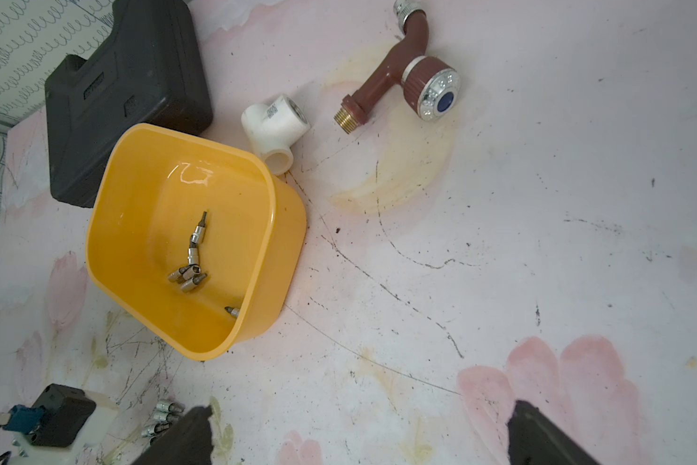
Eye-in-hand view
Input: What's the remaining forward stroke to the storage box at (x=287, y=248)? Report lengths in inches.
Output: 6.8 inches forward.
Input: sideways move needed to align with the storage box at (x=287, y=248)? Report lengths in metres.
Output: Roughly 0.060 metres left for the storage box at (x=287, y=248).
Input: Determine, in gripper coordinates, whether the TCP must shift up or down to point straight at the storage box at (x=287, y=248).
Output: For pointing at the storage box at (x=287, y=248), the required vertical shift in the gripper frame is down.
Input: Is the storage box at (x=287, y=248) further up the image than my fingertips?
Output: Yes.
